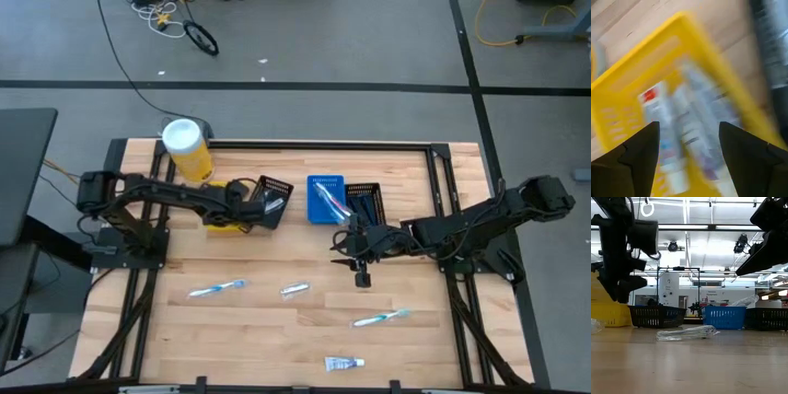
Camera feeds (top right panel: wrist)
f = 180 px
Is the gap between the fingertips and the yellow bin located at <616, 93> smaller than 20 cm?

yes

